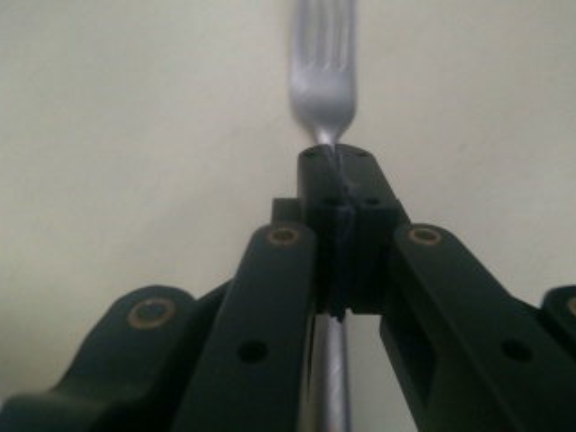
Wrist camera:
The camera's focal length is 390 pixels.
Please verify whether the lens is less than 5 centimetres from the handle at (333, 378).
no
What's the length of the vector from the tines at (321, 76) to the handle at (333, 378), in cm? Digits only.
10.0
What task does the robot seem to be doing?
The gripper seems to be picking up or holding a metal utensil.
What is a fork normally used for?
It is normally used for picking up and eating food.
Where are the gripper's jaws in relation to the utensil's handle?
The jaws are over the handle, covering its upper part just below the head.
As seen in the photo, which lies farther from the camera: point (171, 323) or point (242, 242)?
point (242, 242)
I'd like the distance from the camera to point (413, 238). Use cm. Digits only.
8.0
